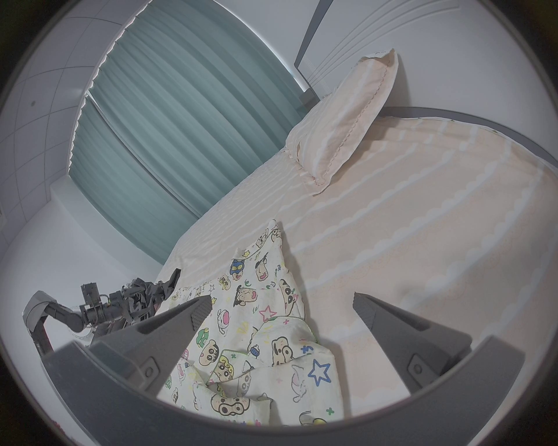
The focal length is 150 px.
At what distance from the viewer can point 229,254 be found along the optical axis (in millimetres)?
440

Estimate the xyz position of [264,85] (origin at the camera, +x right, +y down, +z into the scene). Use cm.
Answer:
(-12.9, -124.6, 105.6)

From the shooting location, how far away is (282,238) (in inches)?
12.77

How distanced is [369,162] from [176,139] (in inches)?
68.07

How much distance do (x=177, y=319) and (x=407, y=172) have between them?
345 millimetres

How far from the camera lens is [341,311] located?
15.4 cm

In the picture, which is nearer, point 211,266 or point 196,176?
point 211,266

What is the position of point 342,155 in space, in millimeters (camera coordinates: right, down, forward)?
(158, -169, 338)

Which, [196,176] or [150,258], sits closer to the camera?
[196,176]

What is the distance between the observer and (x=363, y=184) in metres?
0.272

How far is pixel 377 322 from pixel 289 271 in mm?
167

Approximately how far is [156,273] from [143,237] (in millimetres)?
667

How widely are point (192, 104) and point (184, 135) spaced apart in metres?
0.317

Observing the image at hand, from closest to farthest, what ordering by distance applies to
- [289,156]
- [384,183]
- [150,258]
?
[384,183] < [289,156] < [150,258]

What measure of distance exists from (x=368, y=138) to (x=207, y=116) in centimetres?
143.9

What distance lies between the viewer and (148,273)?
1961 mm

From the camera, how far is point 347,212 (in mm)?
255

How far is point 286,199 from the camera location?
0.432 m

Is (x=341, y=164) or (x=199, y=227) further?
(x=199, y=227)

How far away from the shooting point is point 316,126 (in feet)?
1.206

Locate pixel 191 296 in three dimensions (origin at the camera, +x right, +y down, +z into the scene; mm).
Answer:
(-287, 239, 421)

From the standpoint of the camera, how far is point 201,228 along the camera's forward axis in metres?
1.035

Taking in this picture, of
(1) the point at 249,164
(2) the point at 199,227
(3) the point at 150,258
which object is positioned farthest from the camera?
(3) the point at 150,258
